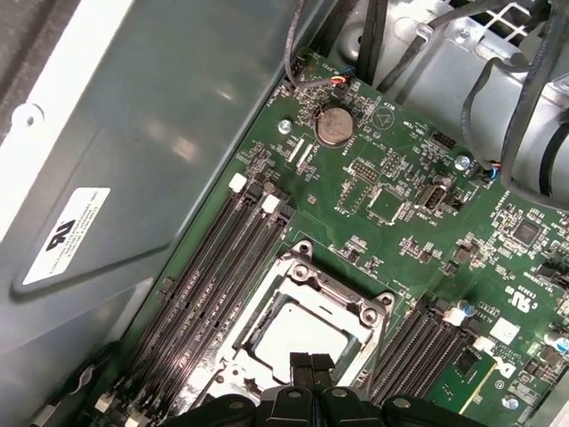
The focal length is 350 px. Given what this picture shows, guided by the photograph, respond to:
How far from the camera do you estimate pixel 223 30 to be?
0.362 ft

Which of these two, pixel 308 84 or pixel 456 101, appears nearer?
pixel 308 84

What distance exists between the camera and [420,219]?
19.8 centimetres

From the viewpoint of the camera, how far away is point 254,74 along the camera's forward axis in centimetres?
16.3

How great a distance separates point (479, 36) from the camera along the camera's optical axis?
0.200 meters

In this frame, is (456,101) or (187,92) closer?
(187,92)

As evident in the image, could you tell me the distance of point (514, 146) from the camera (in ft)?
0.494

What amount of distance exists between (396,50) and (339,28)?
37 millimetres

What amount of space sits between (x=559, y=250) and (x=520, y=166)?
5.2cm

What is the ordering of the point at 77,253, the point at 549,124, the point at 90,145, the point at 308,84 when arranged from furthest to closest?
the point at 549,124
the point at 308,84
the point at 77,253
the point at 90,145

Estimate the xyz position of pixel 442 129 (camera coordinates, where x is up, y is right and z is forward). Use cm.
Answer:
(5.3, 9.4, 20.8)

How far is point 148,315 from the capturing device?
21.0 cm

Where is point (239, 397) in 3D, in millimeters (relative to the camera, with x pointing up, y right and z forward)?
(-51, -13, 100)

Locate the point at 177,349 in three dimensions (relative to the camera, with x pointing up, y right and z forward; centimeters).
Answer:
(-7.8, -6.4, 20.9)

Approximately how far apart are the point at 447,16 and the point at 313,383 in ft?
0.667

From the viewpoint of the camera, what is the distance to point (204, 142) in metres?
0.155

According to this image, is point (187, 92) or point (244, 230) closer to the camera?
point (187, 92)

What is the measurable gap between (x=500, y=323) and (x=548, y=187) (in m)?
0.081

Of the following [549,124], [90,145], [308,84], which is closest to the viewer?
[90,145]

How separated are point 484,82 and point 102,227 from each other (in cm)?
20.6

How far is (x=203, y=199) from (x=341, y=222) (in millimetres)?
80

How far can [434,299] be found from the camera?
186mm

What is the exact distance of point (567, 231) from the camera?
19.4cm
